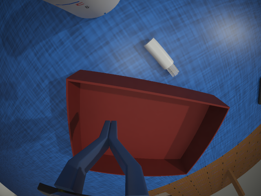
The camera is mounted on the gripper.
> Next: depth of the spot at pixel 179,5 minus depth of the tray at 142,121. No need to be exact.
-7 cm
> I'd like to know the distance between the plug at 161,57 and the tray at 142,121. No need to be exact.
10 cm
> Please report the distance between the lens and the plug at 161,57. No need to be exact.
14 cm
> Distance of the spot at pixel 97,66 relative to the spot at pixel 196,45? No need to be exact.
14 cm
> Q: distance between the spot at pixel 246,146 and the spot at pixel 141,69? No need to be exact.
272 cm
